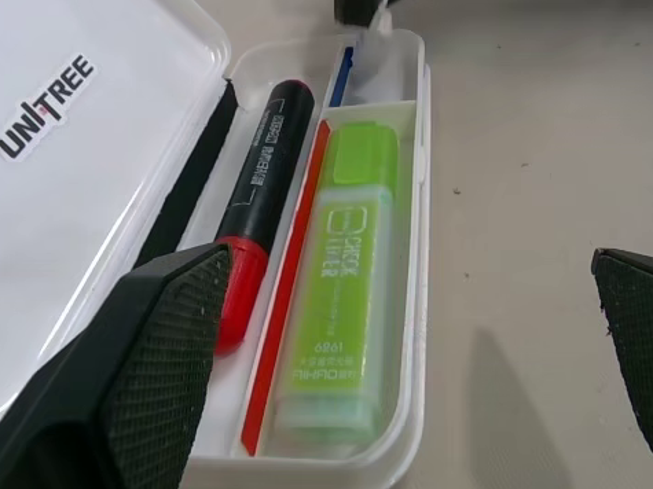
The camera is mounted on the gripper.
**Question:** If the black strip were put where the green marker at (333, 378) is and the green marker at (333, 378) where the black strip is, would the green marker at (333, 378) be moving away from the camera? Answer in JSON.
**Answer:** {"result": "yes"}

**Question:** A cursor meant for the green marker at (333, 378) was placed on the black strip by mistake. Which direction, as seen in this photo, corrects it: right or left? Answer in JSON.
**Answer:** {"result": "right"}

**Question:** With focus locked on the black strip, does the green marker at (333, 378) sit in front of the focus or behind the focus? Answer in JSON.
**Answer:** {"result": "in front of the focus"}

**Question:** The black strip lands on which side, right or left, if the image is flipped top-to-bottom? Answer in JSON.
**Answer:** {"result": "left"}

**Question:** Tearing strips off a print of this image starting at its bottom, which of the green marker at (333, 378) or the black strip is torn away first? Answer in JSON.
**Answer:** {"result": "the green marker"}

